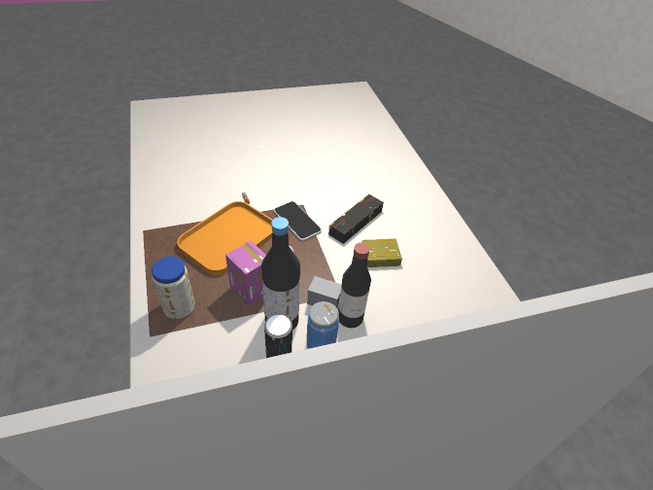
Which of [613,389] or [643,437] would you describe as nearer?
[613,389]

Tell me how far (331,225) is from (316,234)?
0.171 ft

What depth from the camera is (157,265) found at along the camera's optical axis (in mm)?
943

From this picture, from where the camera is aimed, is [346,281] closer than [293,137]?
Yes

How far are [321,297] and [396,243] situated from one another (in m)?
0.275

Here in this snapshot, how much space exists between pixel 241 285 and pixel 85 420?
0.613 metres

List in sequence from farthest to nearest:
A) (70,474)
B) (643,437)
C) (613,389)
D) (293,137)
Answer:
(643,437) > (293,137) > (613,389) > (70,474)

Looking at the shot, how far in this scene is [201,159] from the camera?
4.668ft

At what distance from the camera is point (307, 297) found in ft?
3.442

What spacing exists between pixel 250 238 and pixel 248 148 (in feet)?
1.349

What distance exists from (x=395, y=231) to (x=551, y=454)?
116.0 cm

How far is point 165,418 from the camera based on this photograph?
1.486ft

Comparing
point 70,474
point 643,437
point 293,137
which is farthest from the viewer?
point 643,437

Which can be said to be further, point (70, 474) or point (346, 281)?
point (346, 281)

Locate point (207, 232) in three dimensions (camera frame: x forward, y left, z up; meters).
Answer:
(1.204, 0.313, 0.032)

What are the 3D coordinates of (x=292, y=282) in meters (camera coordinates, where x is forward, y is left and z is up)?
(0.893, 0.068, -0.073)

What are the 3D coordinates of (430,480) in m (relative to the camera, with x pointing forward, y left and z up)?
(0.972, -0.220, -0.499)

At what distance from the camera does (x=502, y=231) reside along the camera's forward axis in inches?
100.87

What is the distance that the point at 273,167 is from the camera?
141.8 centimetres

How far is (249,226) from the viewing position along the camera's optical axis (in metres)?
1.231

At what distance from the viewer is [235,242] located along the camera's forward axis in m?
1.186

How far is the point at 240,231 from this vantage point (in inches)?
47.78

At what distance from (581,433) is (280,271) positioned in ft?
5.189
